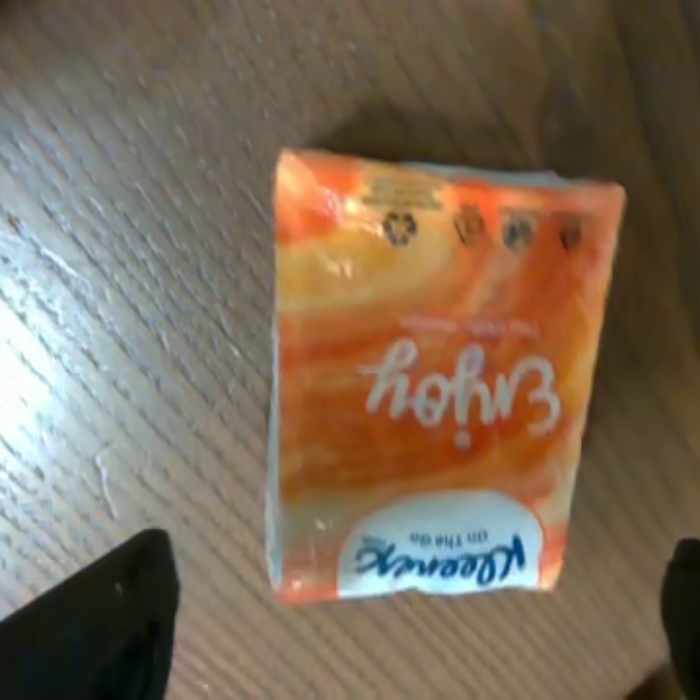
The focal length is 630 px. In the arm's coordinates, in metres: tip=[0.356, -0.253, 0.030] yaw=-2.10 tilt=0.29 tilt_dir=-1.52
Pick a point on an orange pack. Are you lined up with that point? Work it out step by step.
Orange pack: pixel (446, 261)
Where the gripper would land: (413, 547)
Gap right in the picture ≈ 0.005 m
Gap up in the picture ≈ 0.046 m
Picture right, in the arm's axes = (cos(yaw), sin(yaw)) = (cos(-2.10), sin(-2.10)) = (-0.505, -0.863)
Picture up, in the arm's axes = (-sin(yaw), cos(yaw)) = (0.863, -0.505)
Move = gap right × picture right + gap up × picture up = 0.005 × (-0.505, -0.863) + 0.046 × (0.863, -0.505) = (0.037, -0.028) m
New position = tip + move = (0.356, -0.253) + (0.037, -0.028) = (0.393, -0.281) m
Length of the move = √(0.037² + (-0.028)²) = 0.046 m
Lined up (within 0.02 m)? 0.046 ≥ 0.02, so no
